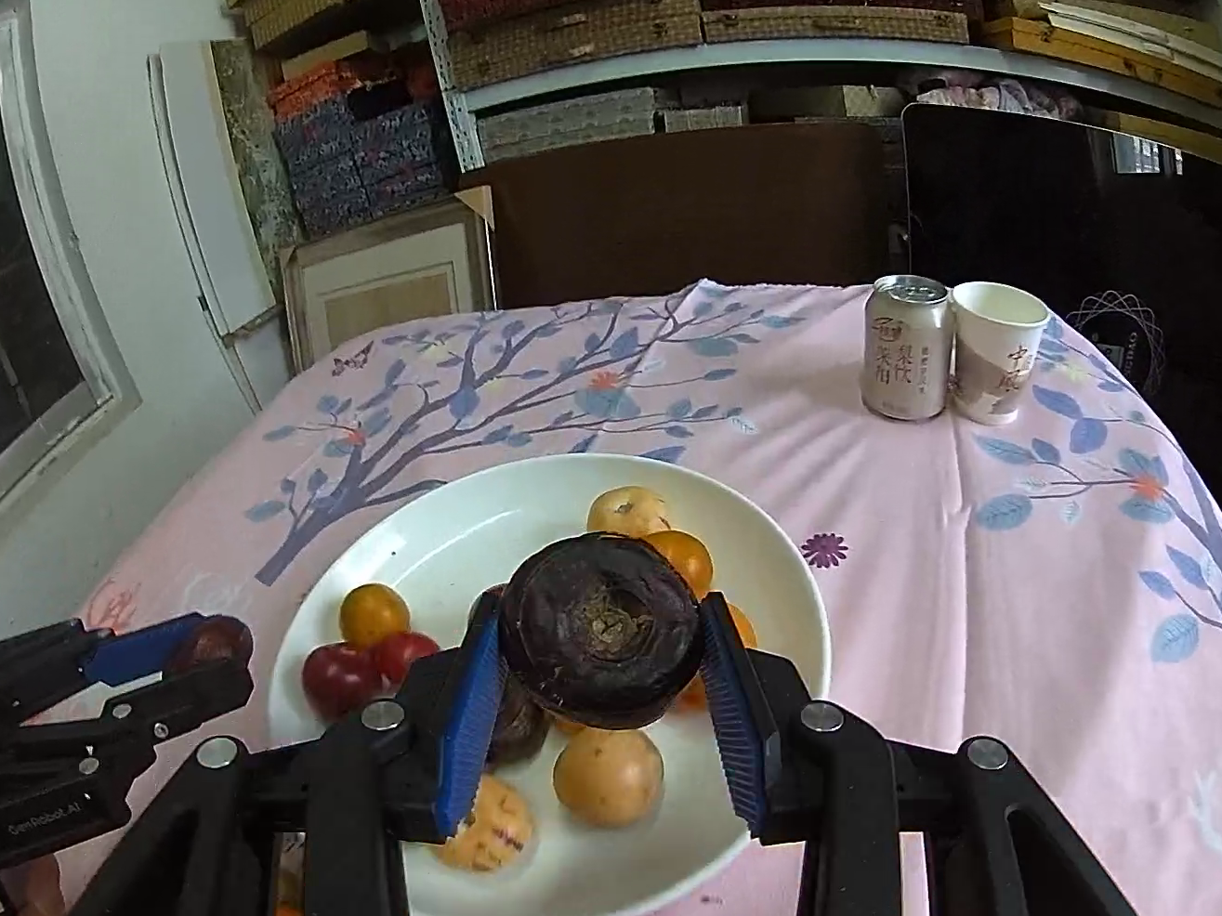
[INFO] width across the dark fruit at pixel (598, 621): 3.9 cm.
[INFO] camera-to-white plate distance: 32.7 cm.
